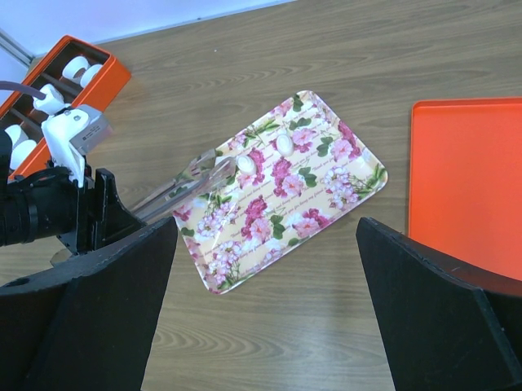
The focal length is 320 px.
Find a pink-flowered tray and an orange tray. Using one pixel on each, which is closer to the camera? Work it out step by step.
Pink-flowered tray: at (238, 228), depth: about 47.5 cm
Orange tray: at (466, 142), depth: about 42.2 cm
Depths: 42.2 < 47.5
Closer: orange tray
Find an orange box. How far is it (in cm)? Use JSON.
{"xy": [17, 110], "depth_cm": 71.2}
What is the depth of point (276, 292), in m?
0.428
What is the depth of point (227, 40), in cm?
64.2
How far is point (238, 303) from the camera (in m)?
0.438
